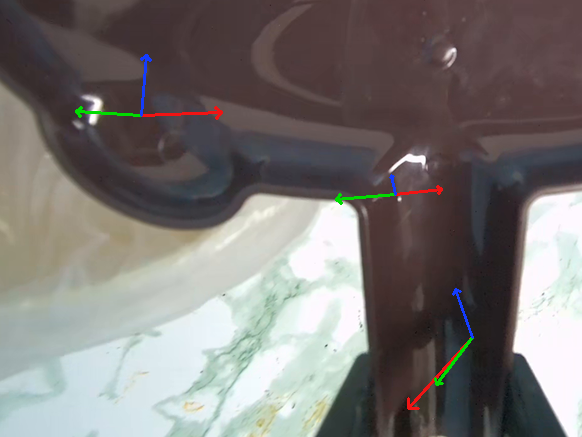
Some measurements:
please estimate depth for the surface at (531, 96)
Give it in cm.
6 centimeters.
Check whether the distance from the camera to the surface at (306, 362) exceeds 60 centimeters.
No.
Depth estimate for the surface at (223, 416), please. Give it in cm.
34 centimeters.
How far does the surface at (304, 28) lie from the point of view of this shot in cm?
7 centimeters.
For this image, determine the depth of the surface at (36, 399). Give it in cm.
35 centimeters.
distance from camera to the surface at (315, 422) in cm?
34 centimeters.
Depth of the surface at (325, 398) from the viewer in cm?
34 centimeters.
